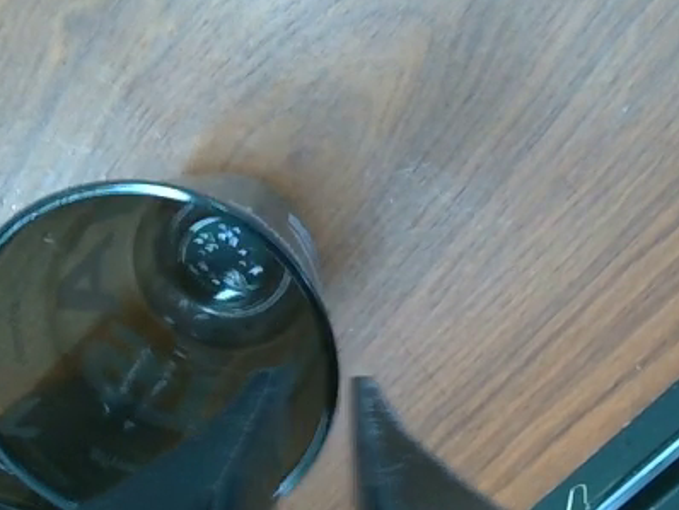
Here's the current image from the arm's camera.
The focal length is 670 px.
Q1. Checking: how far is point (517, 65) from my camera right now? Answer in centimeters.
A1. 22.6 centimeters, roughly.

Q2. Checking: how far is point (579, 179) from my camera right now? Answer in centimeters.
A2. 23.7 centimeters, roughly.

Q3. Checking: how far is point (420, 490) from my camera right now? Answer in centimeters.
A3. 8.3 centimeters, roughly.

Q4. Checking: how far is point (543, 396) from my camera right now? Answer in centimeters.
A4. 26.1 centimeters, roughly.

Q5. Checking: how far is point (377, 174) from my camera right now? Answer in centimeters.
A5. 23.6 centimeters, roughly.

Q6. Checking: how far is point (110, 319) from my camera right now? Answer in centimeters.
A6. 20.4 centimeters, roughly.

